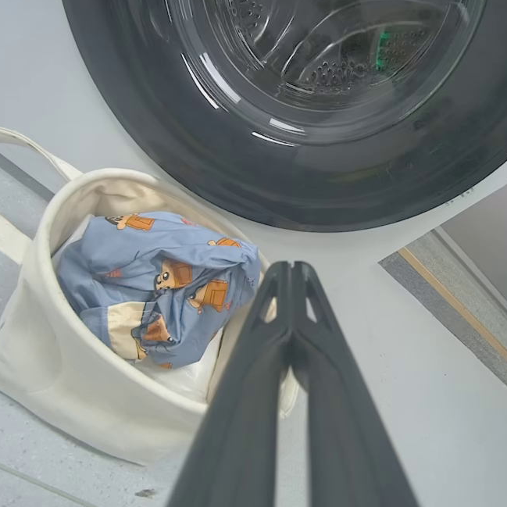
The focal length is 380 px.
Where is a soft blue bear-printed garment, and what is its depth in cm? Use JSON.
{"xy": [146, 258], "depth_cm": 37.3}
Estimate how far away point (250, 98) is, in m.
0.43
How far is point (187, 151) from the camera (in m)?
0.42
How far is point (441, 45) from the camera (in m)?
0.36
